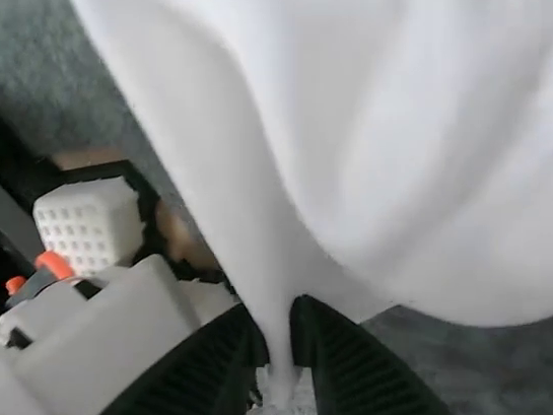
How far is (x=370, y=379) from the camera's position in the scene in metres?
0.09

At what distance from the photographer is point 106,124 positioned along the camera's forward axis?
0.547 ft

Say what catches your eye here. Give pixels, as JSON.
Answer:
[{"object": "white shirt", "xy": [397, 130]}]

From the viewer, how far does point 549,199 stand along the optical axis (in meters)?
0.09

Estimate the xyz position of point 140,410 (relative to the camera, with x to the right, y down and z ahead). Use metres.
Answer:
(-0.025, 0.037, 0.084)

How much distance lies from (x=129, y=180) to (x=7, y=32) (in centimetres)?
6.6

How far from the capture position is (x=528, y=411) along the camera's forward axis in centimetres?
12.4

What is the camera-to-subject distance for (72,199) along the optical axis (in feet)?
0.58

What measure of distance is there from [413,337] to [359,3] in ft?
0.31

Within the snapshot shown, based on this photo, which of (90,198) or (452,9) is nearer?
(452,9)

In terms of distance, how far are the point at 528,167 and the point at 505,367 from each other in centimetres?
6.0

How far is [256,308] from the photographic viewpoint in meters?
0.13

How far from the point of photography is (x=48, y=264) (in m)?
0.21

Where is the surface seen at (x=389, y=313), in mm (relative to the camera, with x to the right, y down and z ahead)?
(33, 31, 133)

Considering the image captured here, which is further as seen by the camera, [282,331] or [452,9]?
[282,331]

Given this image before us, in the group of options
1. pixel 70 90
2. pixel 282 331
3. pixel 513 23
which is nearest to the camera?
pixel 513 23

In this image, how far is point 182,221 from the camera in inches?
6.91

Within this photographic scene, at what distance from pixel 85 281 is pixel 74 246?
0.03 metres
